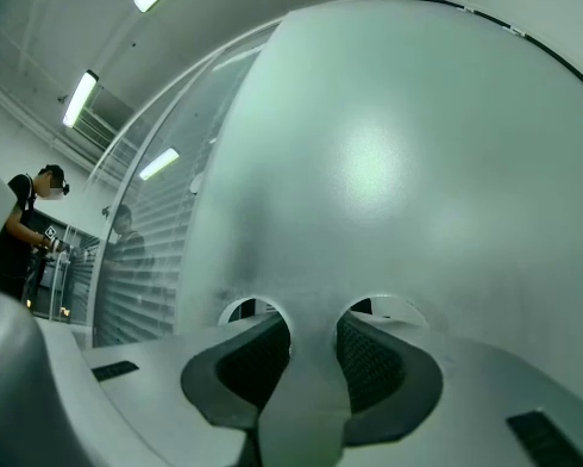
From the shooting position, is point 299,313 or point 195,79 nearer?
point 299,313

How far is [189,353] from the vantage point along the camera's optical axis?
59 mm

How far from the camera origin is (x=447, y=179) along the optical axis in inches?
4.38

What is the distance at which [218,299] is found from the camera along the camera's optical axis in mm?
147

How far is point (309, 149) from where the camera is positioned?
151 mm

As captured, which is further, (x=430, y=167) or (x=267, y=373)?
(x=430, y=167)

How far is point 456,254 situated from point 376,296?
2.77 inches

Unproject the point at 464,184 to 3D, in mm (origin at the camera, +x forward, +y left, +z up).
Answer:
(106, -144, 40)

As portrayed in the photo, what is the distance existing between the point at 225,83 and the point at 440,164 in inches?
22.88

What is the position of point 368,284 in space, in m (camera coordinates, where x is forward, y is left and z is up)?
(0.116, -0.053, -0.036)

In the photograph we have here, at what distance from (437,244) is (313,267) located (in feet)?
0.310

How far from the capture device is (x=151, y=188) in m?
0.331

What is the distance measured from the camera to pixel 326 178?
141mm

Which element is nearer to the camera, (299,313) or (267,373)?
(267,373)

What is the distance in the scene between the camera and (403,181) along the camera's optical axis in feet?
0.398

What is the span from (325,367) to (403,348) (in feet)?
0.242

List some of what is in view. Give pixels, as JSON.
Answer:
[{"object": "glass", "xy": [427, 154]}]

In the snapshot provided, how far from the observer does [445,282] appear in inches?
3.96
